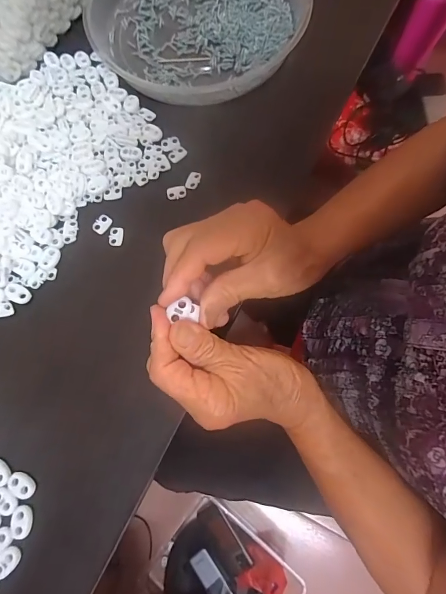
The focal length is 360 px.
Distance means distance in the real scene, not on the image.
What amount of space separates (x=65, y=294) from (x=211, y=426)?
19.4cm

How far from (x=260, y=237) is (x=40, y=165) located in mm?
260

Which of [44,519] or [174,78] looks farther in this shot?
[174,78]

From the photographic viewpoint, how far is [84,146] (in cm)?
36.1

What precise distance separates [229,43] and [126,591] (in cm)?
103.2

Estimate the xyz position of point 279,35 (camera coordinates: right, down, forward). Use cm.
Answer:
(6.2, -28.6, 39.2)

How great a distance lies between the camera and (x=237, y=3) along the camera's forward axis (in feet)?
1.347

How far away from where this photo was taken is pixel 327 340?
39.4 cm

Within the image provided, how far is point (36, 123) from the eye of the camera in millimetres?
367

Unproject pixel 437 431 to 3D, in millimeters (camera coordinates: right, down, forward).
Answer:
(144, 90, 240)

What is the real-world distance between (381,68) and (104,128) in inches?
24.63

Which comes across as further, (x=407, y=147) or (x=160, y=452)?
(x=407, y=147)

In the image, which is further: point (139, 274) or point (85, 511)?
point (139, 274)

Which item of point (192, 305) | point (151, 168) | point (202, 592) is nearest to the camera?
point (192, 305)

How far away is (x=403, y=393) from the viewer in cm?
27.6

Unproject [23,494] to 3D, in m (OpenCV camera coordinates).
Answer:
(-0.154, 0.153, 0.278)

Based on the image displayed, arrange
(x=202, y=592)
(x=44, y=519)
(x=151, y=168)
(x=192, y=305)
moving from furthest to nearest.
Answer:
(x=202, y=592) > (x=151, y=168) > (x=44, y=519) > (x=192, y=305)

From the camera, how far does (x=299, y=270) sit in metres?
0.241

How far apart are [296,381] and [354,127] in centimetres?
68.0

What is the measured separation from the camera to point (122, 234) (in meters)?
0.343

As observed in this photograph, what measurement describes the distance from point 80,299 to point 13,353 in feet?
0.239

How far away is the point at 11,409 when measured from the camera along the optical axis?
0.986ft

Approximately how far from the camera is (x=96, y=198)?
0.353 metres
